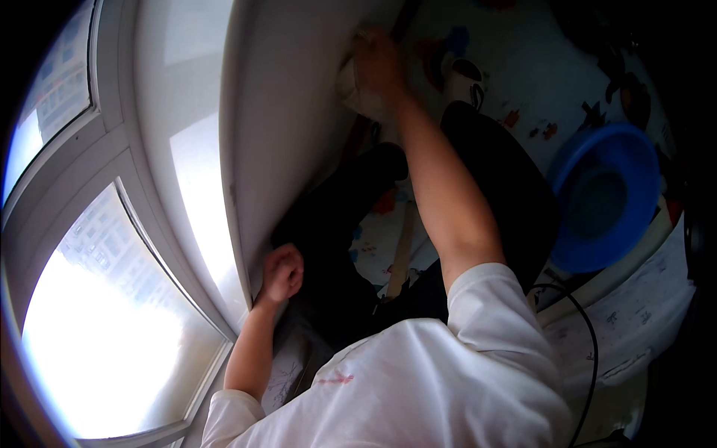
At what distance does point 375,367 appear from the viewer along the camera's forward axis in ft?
0.66

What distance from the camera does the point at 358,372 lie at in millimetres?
204

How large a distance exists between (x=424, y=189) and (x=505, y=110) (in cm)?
49.6

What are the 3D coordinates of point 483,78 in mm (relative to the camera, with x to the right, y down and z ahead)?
(353, -409, 451)

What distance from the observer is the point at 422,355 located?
0.605 feet

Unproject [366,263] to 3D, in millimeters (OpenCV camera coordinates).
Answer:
(60, 176, 1120)

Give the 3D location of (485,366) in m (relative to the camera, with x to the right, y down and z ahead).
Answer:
(0.101, 0.106, 0.131)

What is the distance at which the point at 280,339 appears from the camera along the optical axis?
1.12 metres

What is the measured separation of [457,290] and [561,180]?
495mm

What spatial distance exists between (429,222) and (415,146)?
0.10 m

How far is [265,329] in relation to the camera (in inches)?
13.44

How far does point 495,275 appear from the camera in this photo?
187mm

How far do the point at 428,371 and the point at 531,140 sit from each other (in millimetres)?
697

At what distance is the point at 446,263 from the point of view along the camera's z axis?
254 millimetres

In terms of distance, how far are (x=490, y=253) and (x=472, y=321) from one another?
0.08 m

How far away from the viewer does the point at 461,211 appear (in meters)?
0.24

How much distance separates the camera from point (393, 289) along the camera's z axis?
1.900ft
